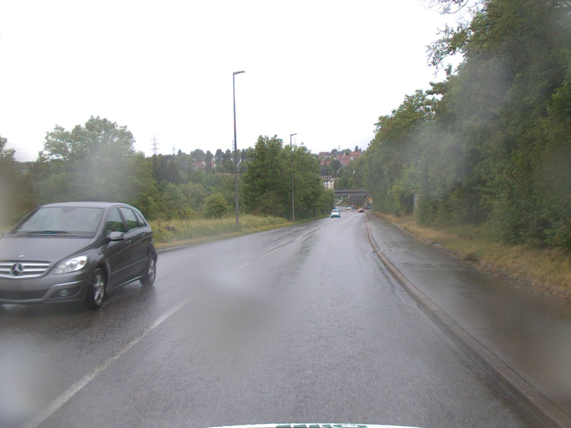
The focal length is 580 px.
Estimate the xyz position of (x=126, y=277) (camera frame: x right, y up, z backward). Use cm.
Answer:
(-278, -106, -1010)

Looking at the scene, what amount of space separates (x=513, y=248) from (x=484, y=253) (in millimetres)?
1518

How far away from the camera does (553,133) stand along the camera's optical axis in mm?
10952

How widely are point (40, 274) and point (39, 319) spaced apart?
647mm

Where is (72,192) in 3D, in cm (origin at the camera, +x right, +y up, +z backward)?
(-2146, 203, -5823)

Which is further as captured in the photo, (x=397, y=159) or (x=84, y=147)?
(x=84, y=147)

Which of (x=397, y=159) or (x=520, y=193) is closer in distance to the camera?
(x=520, y=193)

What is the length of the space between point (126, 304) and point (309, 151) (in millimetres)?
71256

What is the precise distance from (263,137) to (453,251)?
2046 inches

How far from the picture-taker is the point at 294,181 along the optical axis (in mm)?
67895

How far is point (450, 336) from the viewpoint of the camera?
7045 millimetres

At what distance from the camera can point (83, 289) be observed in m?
8.79

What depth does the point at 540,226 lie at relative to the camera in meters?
12.6

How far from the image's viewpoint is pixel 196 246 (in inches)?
979

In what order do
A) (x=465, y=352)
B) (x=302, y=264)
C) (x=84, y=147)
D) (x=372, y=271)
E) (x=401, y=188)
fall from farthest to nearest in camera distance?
(x=84, y=147), (x=401, y=188), (x=302, y=264), (x=372, y=271), (x=465, y=352)

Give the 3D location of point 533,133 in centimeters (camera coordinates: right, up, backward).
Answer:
(527, 163, -1217)

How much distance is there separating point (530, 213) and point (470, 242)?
7.34 m

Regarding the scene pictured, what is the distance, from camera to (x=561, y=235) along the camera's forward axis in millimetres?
10434

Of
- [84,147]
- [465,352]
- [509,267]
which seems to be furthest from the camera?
[84,147]

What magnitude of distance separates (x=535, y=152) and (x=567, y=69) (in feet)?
5.96

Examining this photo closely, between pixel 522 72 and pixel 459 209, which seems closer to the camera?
pixel 522 72

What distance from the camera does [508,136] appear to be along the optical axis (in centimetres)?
1424

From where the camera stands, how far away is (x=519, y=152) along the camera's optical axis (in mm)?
13502
